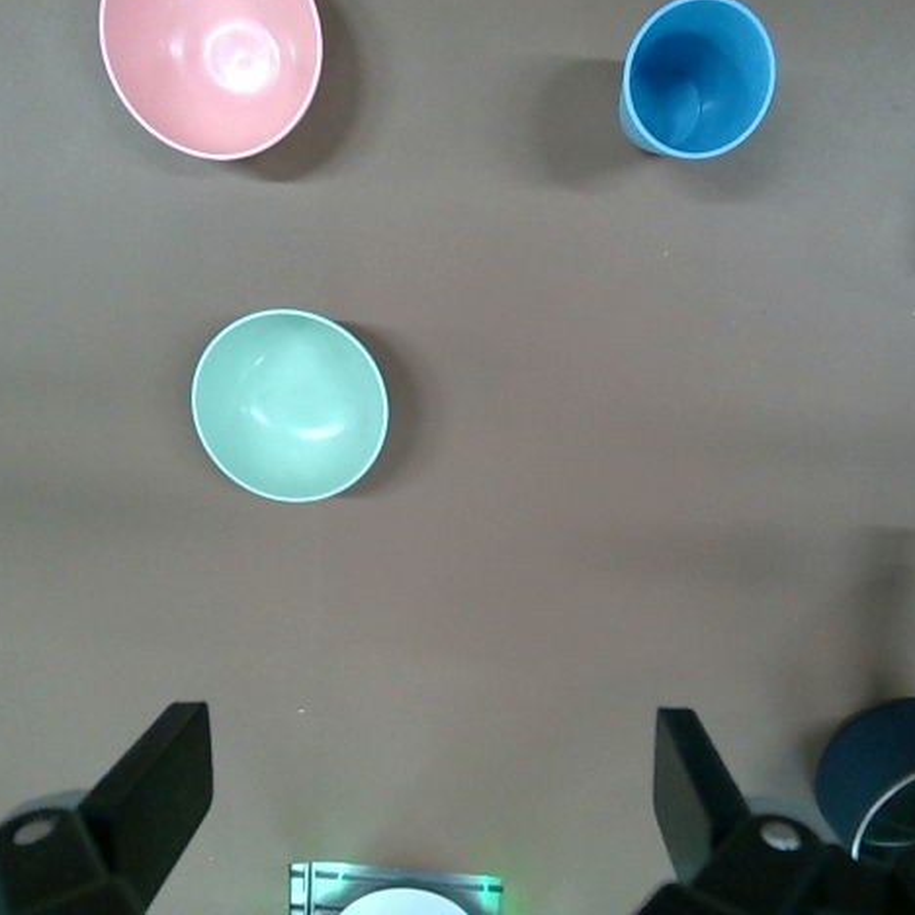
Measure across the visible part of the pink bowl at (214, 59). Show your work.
Actual span ≈ 13.1 cm
Edge pixels: (106, 68), (319, 68)
Apparent span = 319 − 106 = 213 px
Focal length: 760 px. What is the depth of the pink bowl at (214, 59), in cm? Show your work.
Depth = focal length × actual span ÷ apparent span = 760 × 13.1 ÷ 213 = 46.7 cm
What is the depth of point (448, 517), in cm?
60.1
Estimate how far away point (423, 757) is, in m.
0.66
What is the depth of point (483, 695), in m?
0.65
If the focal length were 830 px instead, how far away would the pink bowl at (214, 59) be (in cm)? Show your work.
Depth = focal length × actual span ÷ apparent span = 830 × 13.1 ÷ 213 = 51.0 cm
